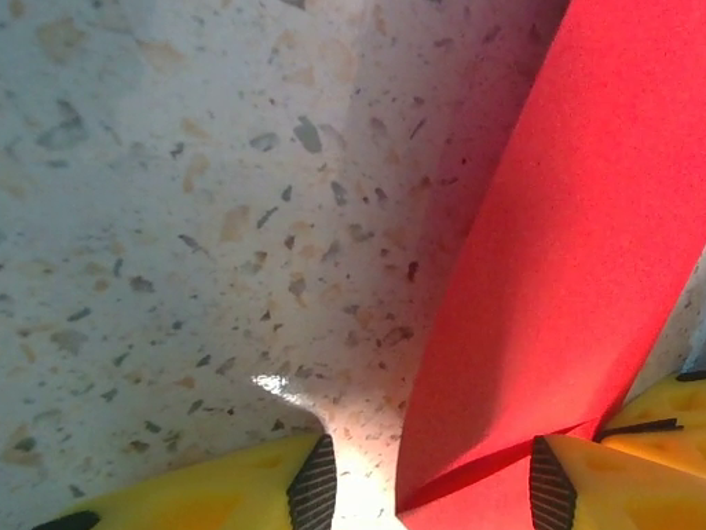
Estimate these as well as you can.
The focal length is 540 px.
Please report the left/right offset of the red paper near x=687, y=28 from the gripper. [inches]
right by 1.9 in

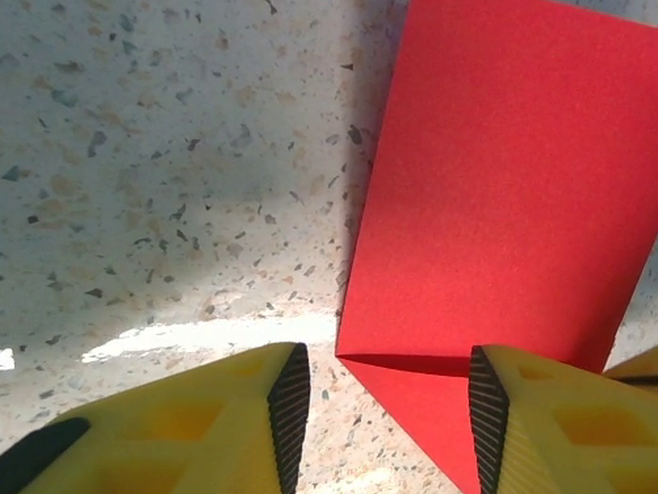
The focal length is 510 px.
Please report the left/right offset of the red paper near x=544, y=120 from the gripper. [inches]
right by 1.6 in

